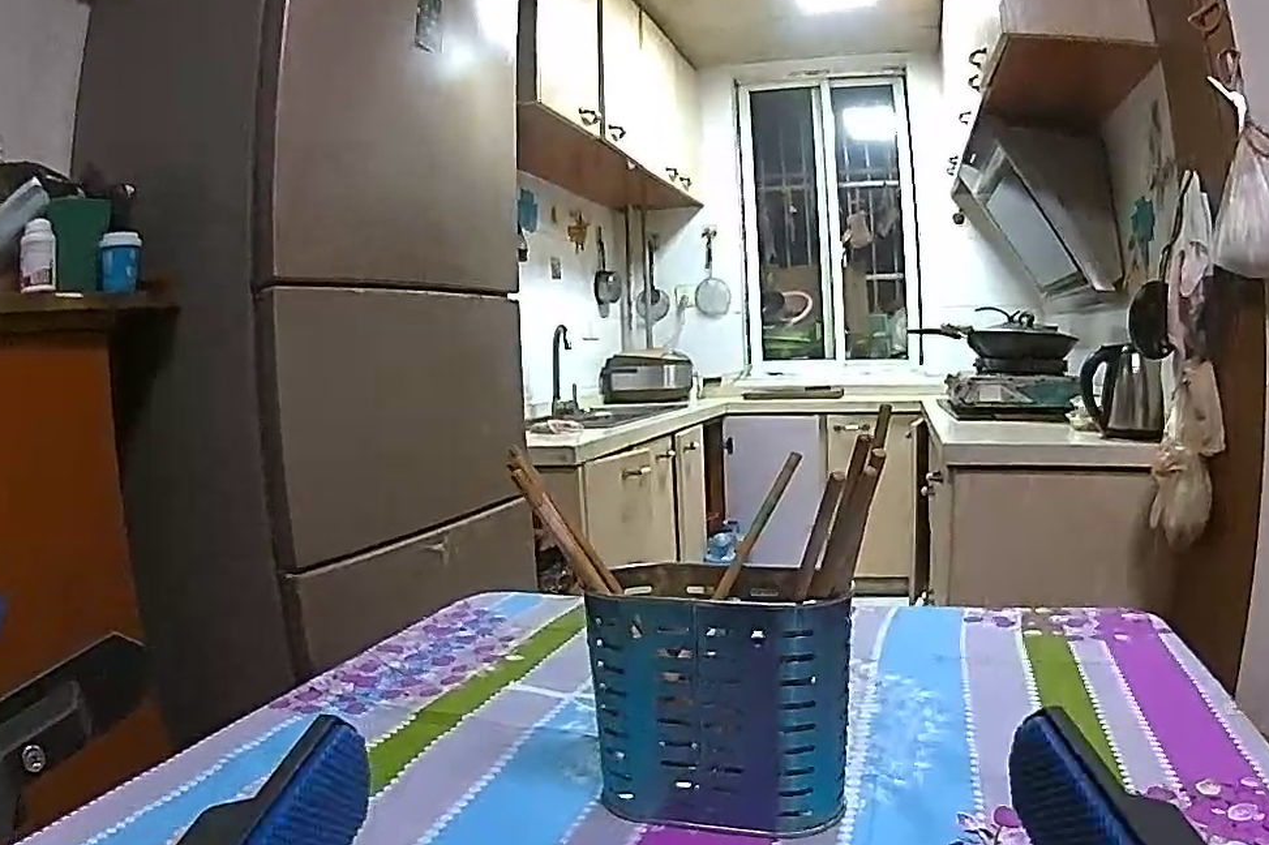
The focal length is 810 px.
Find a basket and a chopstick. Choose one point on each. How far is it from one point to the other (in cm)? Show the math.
Basket: pixel (721, 703), depth ≈ 41.8 cm
Chopstick: pixel (597, 580), depth ≈ 44.1 cm
Difference in the image plane ≈ 9.3 cm
Depth difference = 44.1 - 41.8 = 2.3 cm
Straight-line distance = √(difference in the image plane² + depth difference²) = √(9.3² + 2.3²) = 9.6 cm
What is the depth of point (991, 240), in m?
3.156
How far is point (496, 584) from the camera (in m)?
1.281
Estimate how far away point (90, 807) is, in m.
0.404
